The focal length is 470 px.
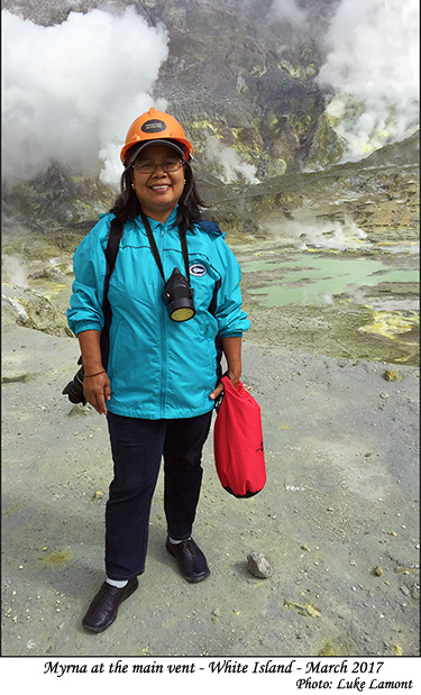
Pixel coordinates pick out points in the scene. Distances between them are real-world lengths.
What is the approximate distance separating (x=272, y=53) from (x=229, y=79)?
76 cm

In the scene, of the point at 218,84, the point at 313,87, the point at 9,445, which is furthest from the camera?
the point at 313,87

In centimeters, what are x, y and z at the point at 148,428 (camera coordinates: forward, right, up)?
(124, -16, -21)

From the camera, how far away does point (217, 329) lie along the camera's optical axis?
130 centimetres

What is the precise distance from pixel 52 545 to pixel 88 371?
843 millimetres

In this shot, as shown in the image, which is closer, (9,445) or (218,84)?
(9,445)

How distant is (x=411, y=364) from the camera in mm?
3377

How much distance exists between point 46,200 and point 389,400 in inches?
129

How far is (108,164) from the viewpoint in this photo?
3.97m

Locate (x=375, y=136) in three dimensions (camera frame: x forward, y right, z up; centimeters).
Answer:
(513, 178, 228)

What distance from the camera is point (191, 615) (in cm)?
138

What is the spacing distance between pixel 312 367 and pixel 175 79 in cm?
256

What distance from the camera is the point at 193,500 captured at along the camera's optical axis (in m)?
1.52

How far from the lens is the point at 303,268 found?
5.38 m

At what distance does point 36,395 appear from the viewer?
2961mm

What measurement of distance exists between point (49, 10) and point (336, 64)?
2933mm

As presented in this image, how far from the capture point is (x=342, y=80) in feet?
16.5

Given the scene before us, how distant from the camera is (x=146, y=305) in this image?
3.67 feet

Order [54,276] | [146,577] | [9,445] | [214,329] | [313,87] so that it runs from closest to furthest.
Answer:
[214,329] → [146,577] → [9,445] → [313,87] → [54,276]

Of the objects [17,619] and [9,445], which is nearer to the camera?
[17,619]

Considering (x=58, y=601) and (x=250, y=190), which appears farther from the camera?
(x=250, y=190)

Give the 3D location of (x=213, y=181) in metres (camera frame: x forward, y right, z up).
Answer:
(3.88, 0.03, 1.36)

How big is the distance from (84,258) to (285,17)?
460cm
